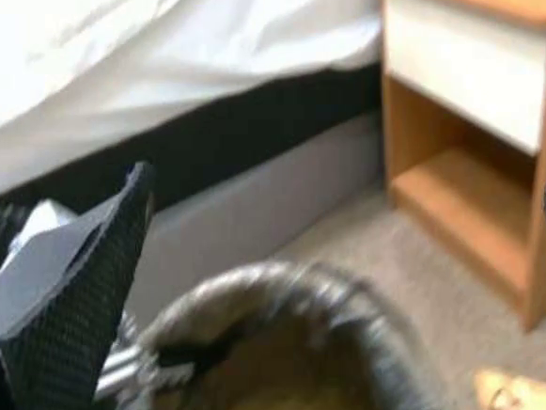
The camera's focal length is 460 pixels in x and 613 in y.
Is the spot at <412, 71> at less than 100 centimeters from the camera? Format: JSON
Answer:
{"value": true}
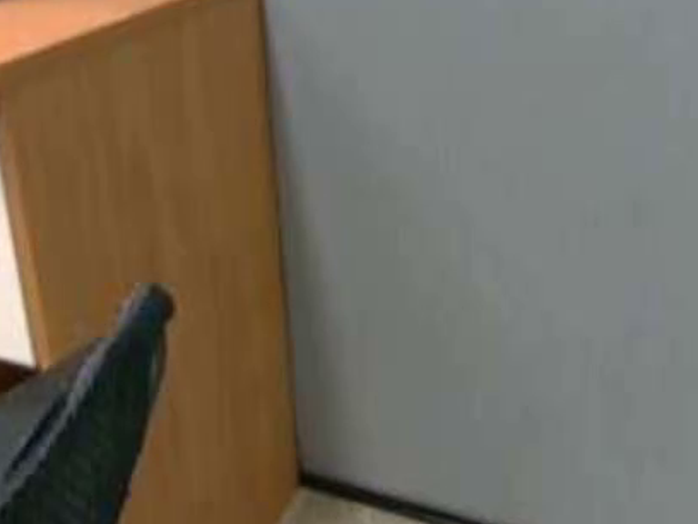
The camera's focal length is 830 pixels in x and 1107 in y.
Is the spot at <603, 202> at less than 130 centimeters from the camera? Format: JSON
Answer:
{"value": true}
